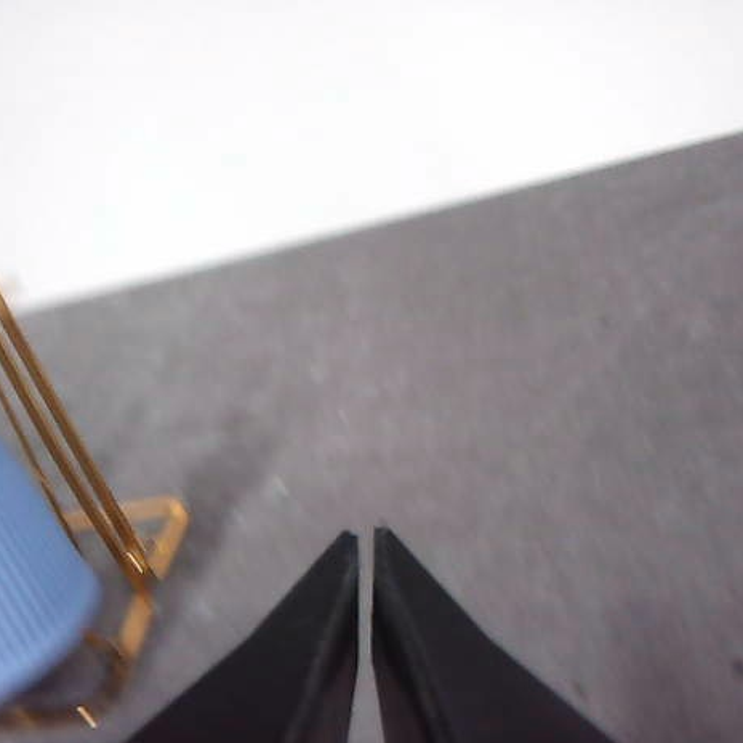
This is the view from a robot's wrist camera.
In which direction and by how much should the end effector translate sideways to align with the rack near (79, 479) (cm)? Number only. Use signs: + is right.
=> -12.5
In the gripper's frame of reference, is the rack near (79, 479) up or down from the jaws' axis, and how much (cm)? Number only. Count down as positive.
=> 8.3
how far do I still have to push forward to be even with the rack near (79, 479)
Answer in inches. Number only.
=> 7.0
